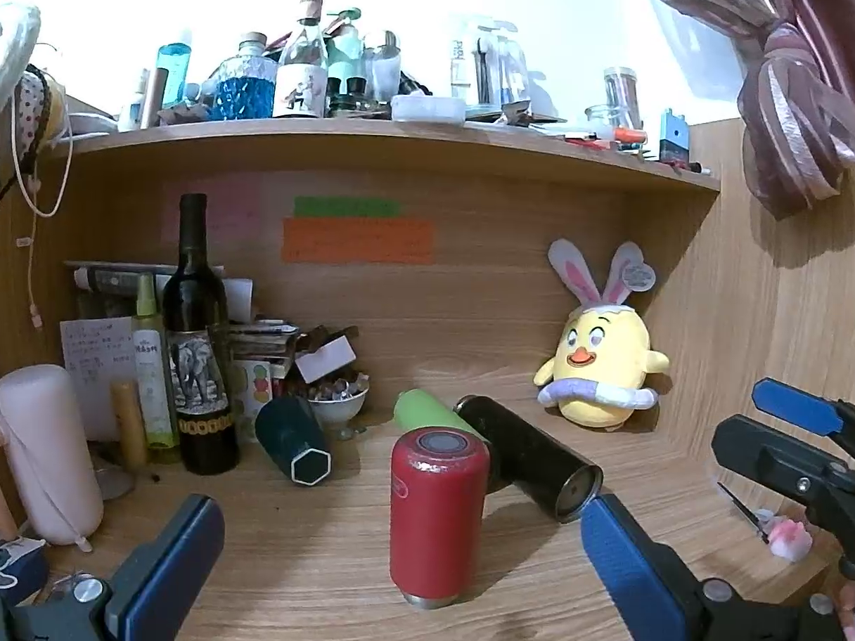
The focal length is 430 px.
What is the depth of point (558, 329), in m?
0.662
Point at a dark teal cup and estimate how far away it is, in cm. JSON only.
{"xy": [292, 442], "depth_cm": 41.9}
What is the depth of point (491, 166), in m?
0.471
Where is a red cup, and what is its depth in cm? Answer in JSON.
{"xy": [437, 516], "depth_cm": 24.5}
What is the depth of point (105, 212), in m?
0.456
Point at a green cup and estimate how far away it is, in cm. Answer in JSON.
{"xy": [425, 414], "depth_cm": 48.1}
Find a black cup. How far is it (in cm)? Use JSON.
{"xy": [527, 460], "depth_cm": 40.2}
